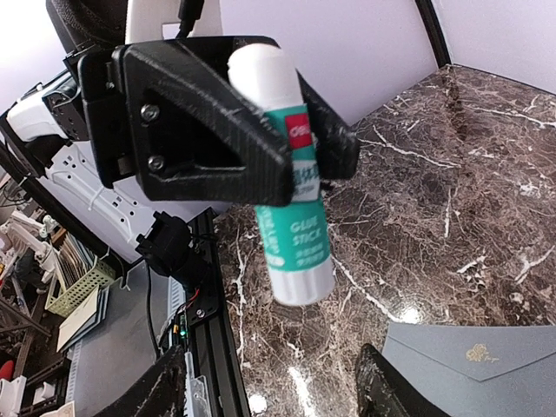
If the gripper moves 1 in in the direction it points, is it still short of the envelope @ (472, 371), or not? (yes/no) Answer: yes
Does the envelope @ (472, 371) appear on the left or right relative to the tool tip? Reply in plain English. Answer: I'd say right.
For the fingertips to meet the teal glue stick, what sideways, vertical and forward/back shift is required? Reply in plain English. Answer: Move 0.1 in left, 3.5 in up and 1.1 in forward.
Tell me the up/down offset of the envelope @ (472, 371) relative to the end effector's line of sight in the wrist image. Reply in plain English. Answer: Shift 5.7 in down to line up.
